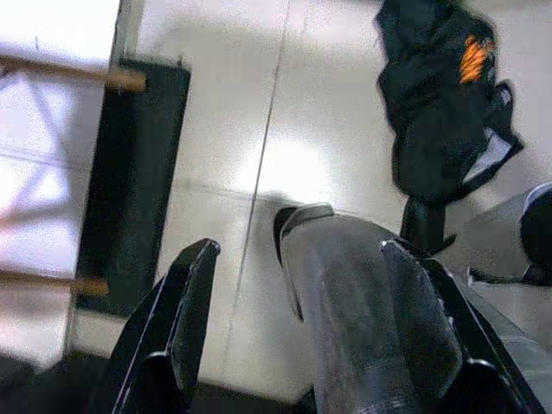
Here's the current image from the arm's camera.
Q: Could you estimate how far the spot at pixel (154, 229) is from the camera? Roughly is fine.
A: 0.61 metres.
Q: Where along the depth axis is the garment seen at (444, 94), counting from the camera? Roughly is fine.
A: 0.56 metres.
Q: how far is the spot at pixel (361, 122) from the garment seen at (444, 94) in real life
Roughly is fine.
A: 0.14 metres.
